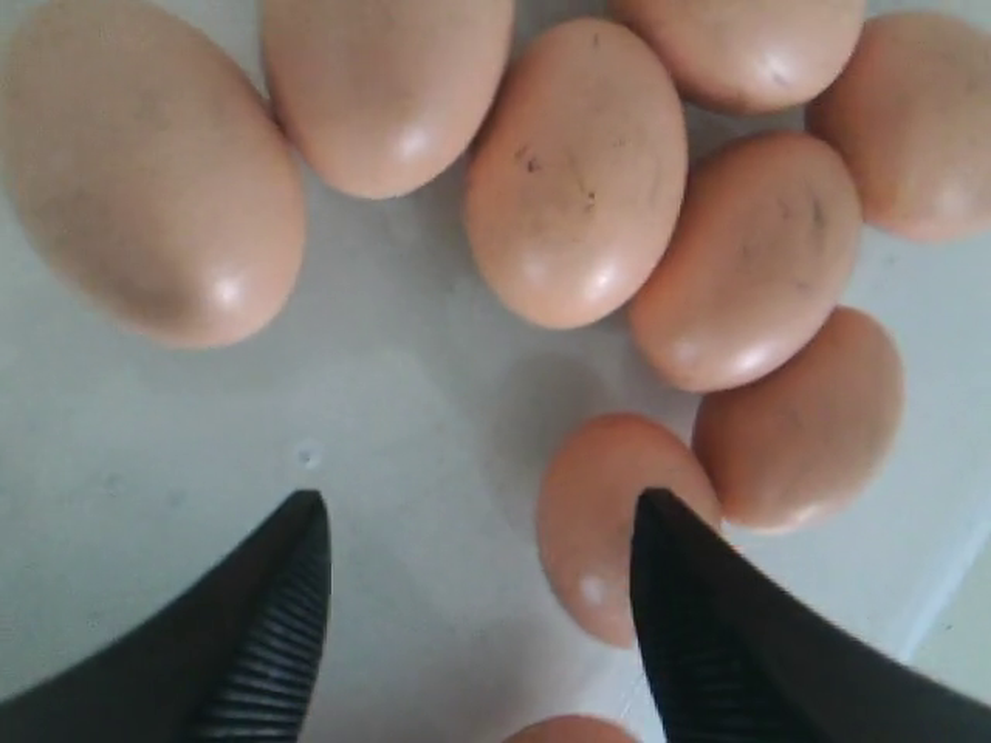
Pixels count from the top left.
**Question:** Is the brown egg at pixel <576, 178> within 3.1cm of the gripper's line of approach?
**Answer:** no

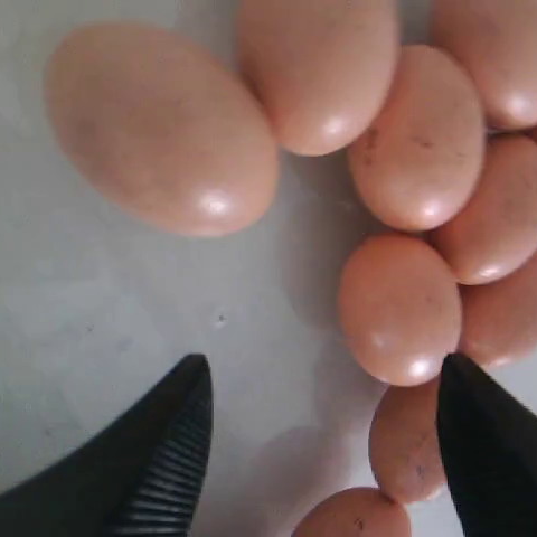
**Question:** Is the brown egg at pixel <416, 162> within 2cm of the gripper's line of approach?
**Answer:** no

